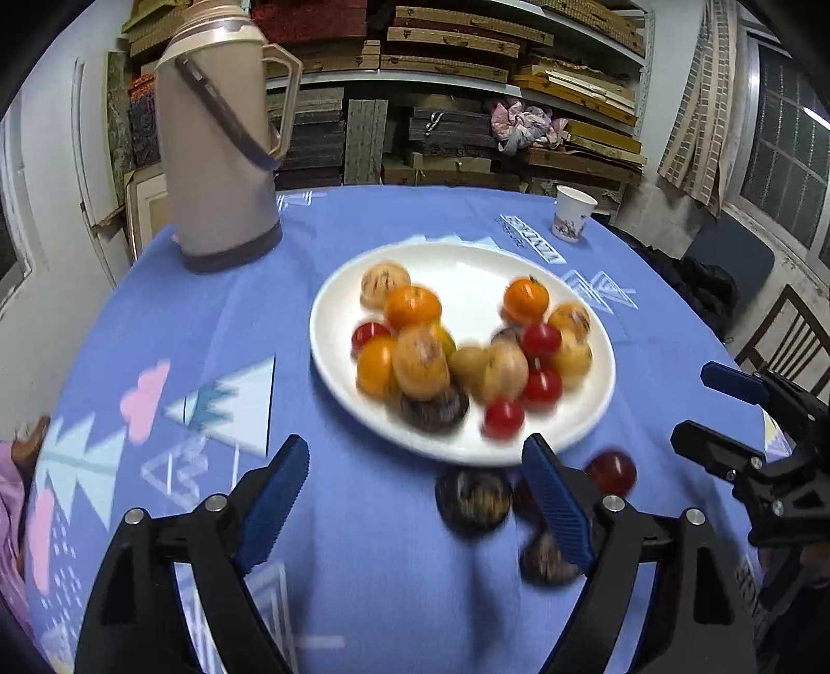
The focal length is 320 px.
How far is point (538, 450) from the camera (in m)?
0.100
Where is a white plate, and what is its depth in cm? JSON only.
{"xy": [471, 277], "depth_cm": 34.1}
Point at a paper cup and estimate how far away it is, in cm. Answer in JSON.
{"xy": [575, 207], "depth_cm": 43.5}
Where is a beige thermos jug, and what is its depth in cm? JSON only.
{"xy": [223, 151], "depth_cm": 25.4}
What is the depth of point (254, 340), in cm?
26.8
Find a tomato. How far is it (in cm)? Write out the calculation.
Pixel: (502, 415)
Opposite edges: (500, 439), (507, 400)
Size in pixels = sqrt((507 - 500)^2 + (439 - 400)^2) = 40 px
Real size: about 2.6 cm
Distance = focal length * real size / size in pixels = 320 * 2.6 / 40 = 20.8 cm
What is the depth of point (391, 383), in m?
0.203
